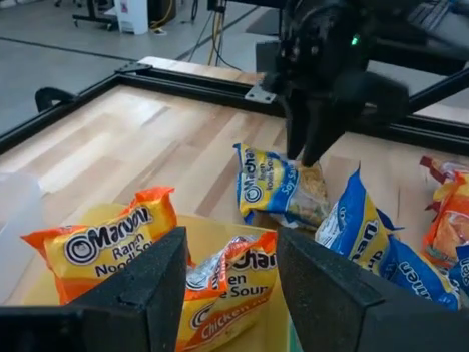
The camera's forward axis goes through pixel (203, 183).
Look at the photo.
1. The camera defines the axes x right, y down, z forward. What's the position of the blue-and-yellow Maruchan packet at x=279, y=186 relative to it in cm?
(8.6, 0.2, 37.1)
